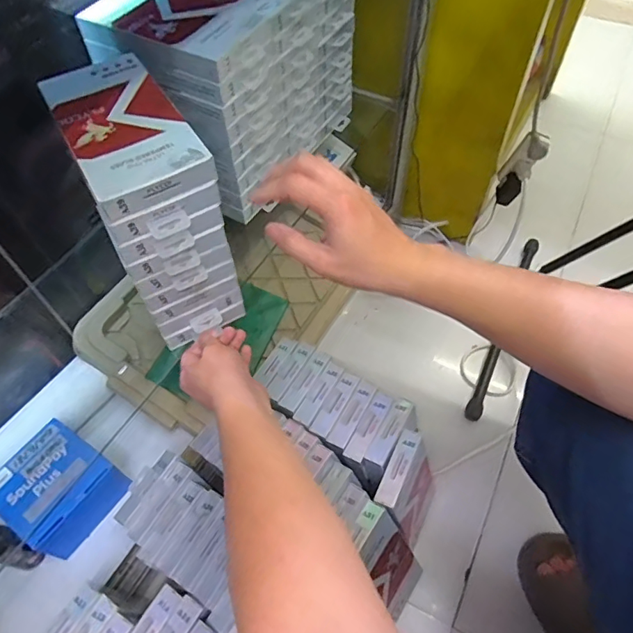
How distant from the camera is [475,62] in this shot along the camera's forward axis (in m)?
0.78

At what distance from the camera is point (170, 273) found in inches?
18.90

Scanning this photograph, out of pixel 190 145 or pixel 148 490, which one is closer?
pixel 190 145

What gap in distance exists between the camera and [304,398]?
0.67 meters

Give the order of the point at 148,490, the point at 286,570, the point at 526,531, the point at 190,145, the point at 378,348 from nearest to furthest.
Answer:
the point at 286,570, the point at 190,145, the point at 148,490, the point at 526,531, the point at 378,348

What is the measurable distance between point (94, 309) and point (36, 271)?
118 mm

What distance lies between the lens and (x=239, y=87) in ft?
1.81

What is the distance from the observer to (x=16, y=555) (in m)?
0.65

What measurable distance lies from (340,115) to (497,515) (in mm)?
689

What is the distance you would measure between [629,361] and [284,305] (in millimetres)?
588

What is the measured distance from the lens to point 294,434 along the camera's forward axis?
0.65m

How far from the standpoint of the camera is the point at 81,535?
0.65 meters

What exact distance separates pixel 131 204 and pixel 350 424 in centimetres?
39.1

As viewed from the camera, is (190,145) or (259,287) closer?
(190,145)

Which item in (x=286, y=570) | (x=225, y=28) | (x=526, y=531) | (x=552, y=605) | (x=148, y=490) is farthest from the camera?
(x=526, y=531)

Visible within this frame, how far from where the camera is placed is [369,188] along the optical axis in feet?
3.45

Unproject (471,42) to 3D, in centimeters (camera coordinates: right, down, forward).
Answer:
(24.1, -42.4, 75.4)

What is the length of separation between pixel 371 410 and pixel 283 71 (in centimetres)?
45.3

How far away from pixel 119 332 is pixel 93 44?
405 mm

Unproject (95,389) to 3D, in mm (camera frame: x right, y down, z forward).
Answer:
(-360, 120, 794)

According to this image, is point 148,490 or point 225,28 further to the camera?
point 148,490

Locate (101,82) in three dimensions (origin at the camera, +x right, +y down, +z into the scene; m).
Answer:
(-0.215, -0.234, 0.487)

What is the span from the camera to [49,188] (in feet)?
2.15
